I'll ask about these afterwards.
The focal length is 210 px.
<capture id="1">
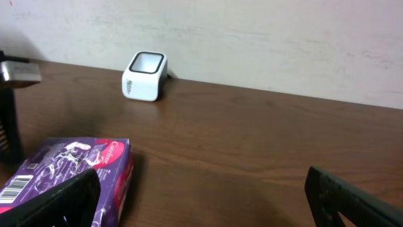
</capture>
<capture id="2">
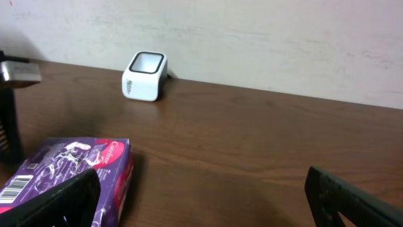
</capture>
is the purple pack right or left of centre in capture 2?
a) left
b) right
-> a)
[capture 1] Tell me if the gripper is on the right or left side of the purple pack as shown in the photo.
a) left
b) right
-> b)
